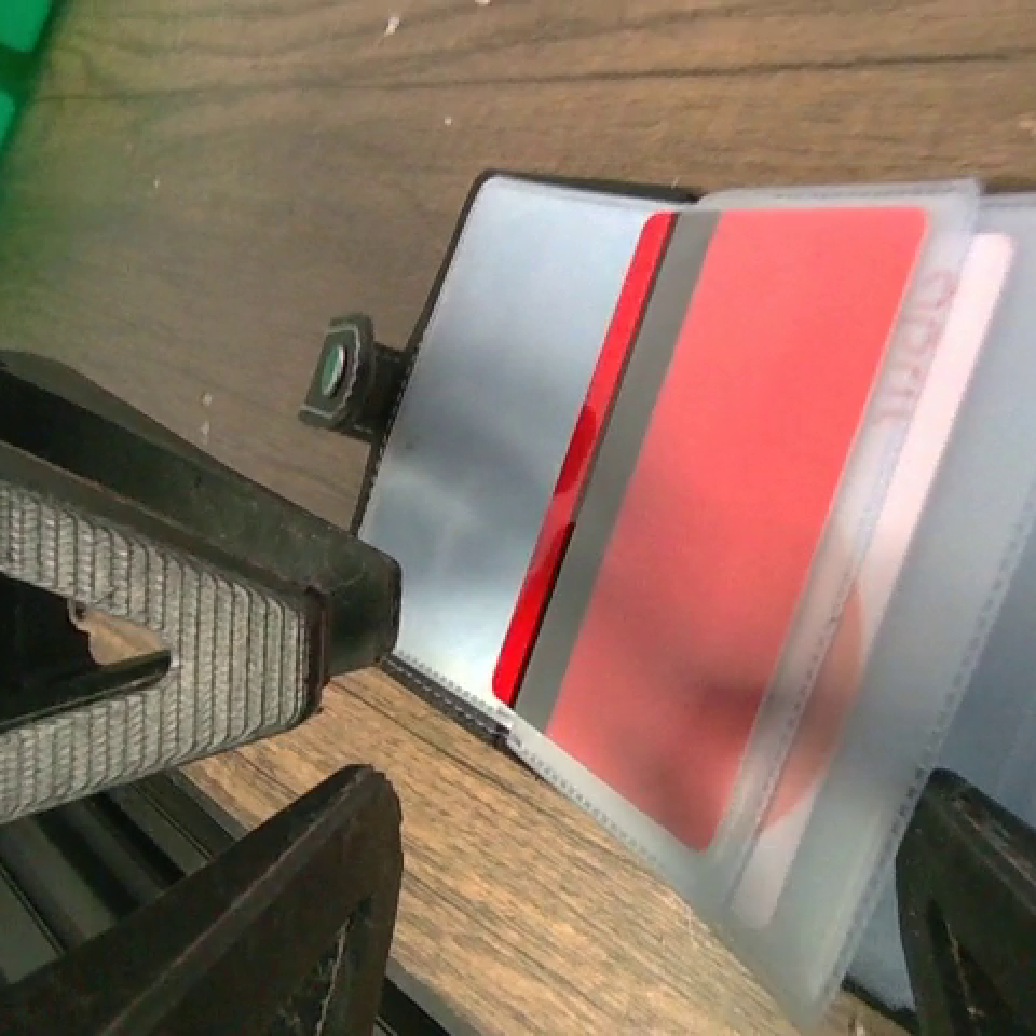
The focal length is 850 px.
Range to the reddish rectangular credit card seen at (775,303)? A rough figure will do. 11 centimetres
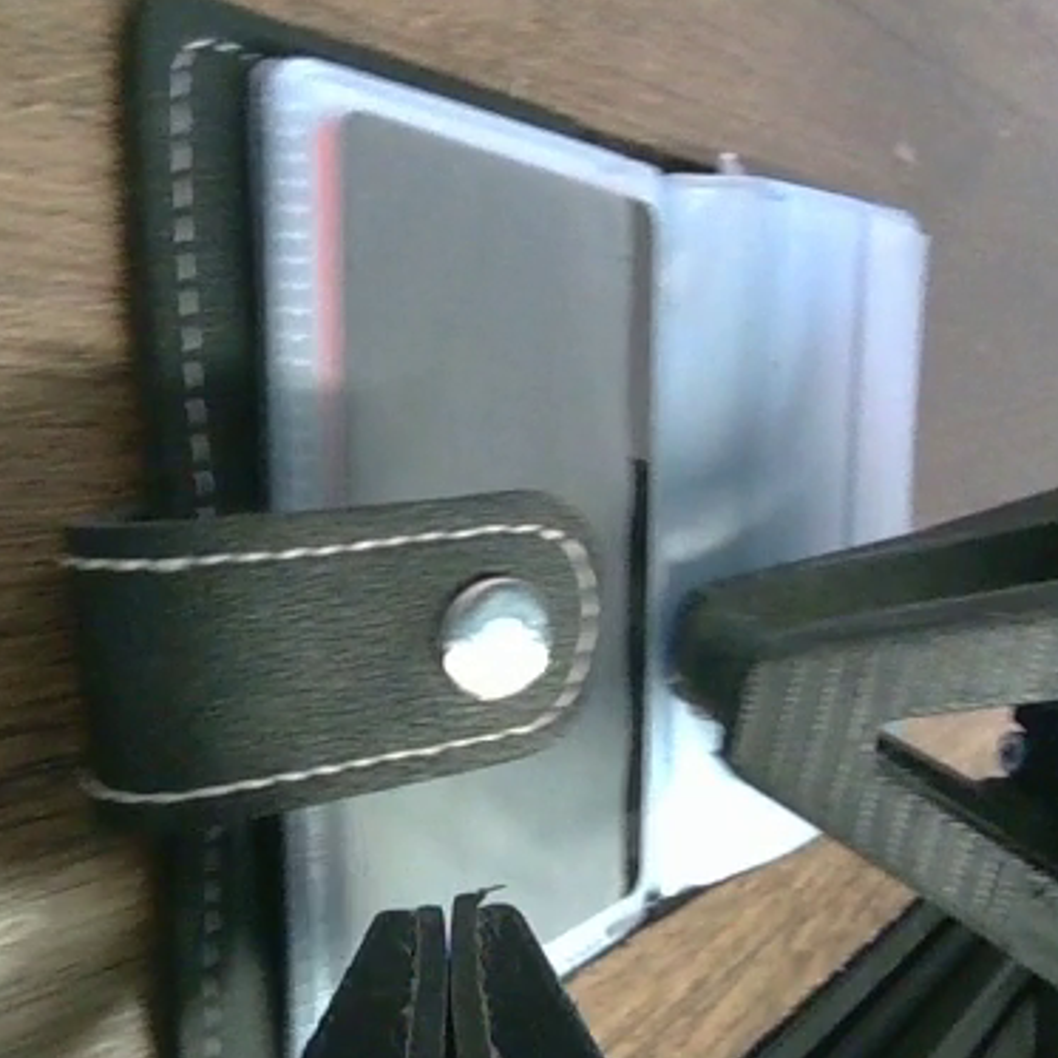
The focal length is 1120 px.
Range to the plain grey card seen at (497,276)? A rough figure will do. 11 centimetres
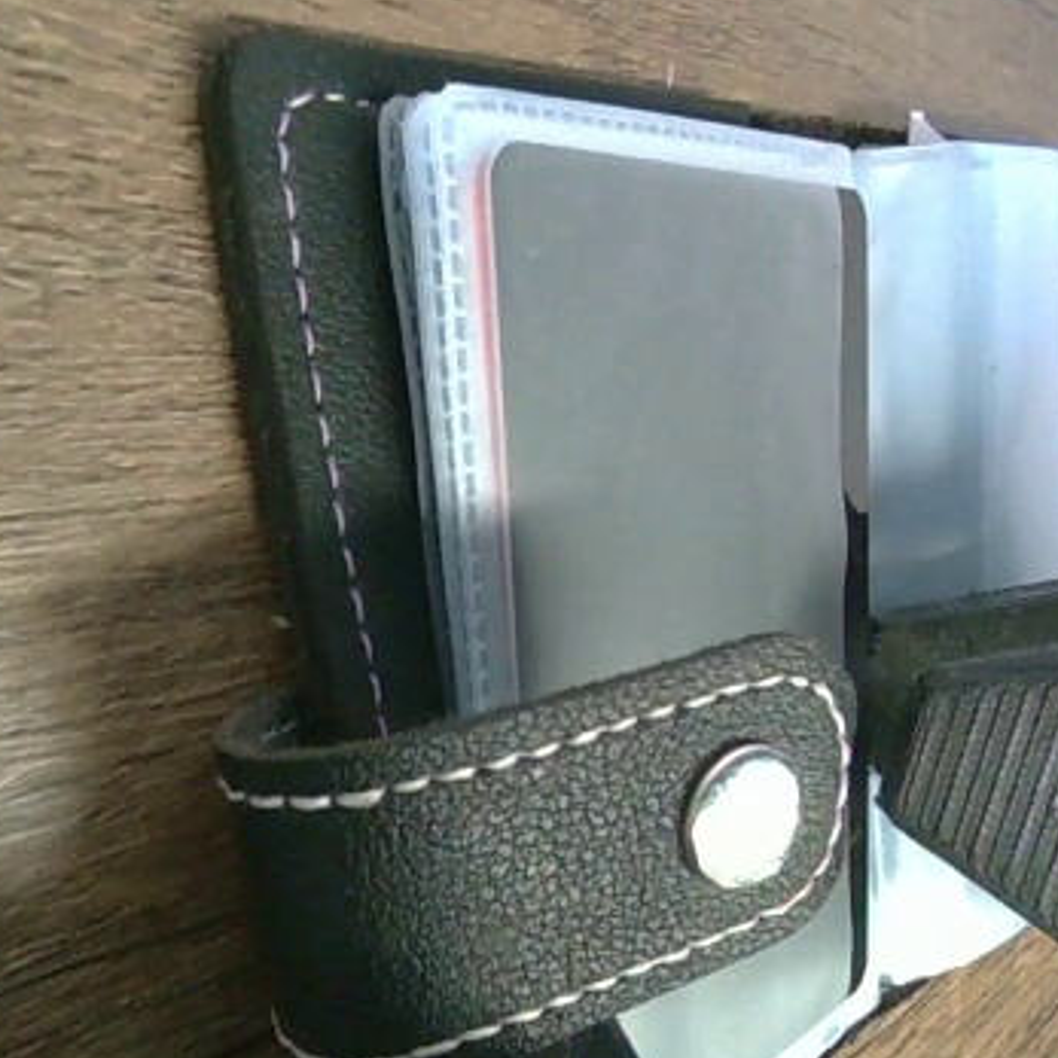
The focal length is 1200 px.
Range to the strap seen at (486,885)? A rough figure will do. 7 centimetres
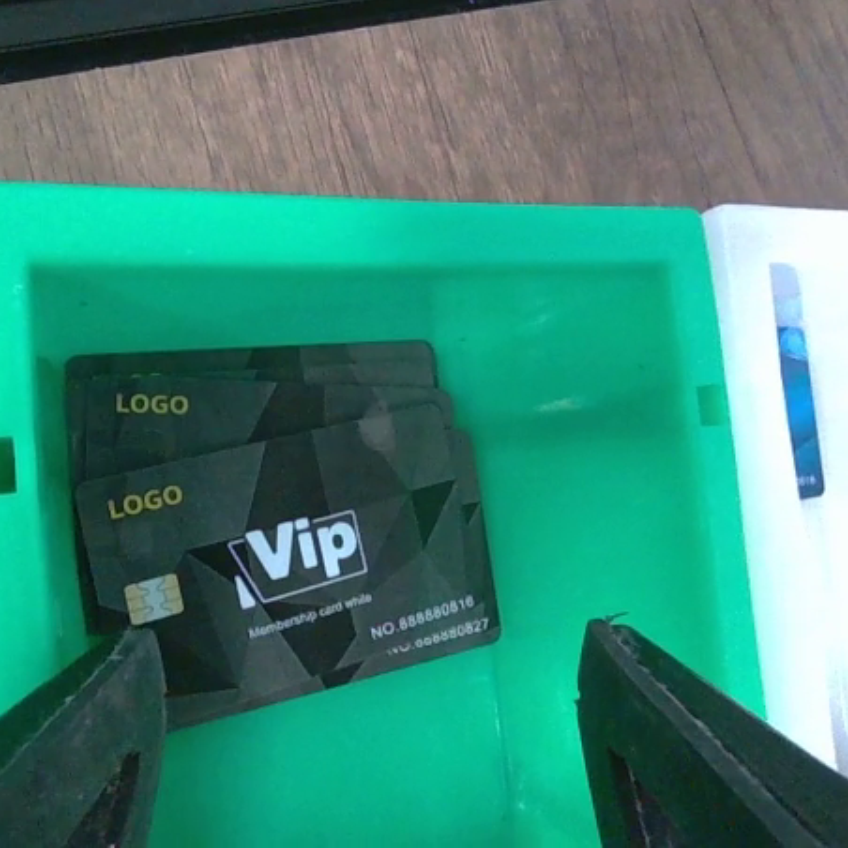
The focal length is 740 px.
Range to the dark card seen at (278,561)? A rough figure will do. 16 centimetres
